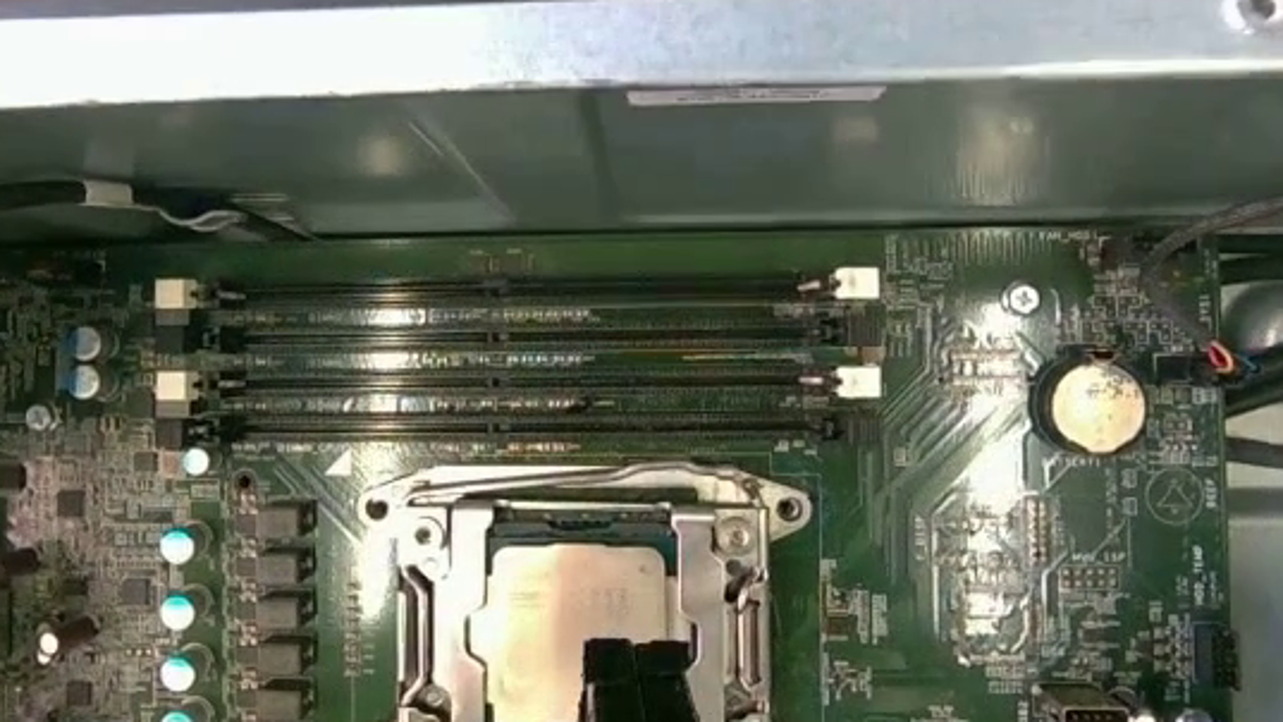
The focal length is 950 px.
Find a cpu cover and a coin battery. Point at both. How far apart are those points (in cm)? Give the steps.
Cpu cover: pixel (746, 551), depth ≈ 20.8 cm
Coin battery: pixel (1083, 402), depth ≈ 20.5 cm
Gap in the image plane ≈ 8.0 cm
Depth gap = 20.8 - 20.5 = 0.3 cm
Distance = √(gap in the image plane² + depth gap²) = √(8.0² + 0.3²) = 8.0 cm
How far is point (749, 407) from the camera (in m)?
0.213
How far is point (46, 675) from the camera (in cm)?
22.3
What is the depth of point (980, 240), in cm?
20.9
